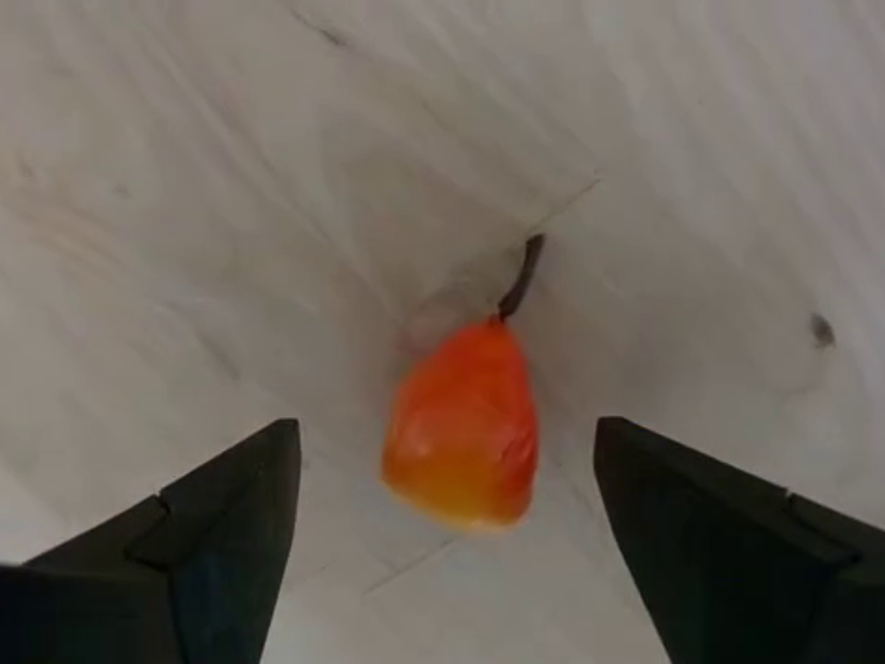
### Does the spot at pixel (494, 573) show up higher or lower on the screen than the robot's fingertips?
lower

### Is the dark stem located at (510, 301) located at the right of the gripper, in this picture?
yes

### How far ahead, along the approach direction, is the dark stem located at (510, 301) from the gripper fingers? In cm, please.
1 centimetre

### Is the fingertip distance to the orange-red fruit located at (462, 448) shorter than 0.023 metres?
yes

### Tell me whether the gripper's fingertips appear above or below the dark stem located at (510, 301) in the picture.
below

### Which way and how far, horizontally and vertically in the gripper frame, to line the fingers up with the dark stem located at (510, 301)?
0.012 metres right, then 0.023 metres up

